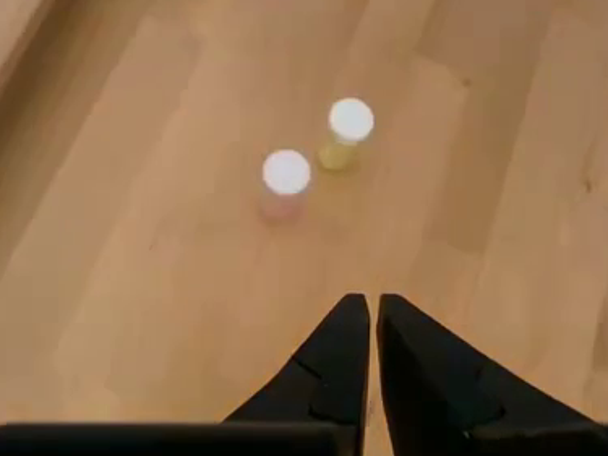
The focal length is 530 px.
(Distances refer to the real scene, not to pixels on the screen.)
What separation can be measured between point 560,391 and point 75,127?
368mm

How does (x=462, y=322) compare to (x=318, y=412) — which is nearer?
(x=318, y=412)

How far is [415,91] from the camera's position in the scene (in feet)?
1.27

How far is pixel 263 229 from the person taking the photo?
34.8 cm

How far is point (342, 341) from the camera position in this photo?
80 mm

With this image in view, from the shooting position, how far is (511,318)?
14.03 inches

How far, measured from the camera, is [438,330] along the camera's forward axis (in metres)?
0.09

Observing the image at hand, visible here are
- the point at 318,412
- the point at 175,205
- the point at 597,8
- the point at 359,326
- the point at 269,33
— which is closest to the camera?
the point at 318,412

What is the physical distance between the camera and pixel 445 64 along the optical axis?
1.304ft

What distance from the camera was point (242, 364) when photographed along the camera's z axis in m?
0.33

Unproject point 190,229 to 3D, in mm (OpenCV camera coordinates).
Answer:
(-73, 1, 341)

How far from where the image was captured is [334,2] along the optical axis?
396 mm

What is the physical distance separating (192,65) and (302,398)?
341 mm

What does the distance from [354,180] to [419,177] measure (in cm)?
4.8

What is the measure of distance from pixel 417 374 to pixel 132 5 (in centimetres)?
37.3

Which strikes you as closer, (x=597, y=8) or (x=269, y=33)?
(x=269, y=33)

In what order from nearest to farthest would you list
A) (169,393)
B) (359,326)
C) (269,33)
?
(359,326)
(169,393)
(269,33)

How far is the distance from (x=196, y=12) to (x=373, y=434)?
312 millimetres

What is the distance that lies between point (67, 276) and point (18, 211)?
5.1 cm

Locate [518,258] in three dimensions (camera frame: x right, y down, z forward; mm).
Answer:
(153, 22, 368)

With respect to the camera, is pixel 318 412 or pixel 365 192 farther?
pixel 365 192

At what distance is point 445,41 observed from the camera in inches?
15.84

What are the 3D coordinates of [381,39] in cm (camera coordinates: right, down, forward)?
(5.9, -14.2, 39.4)
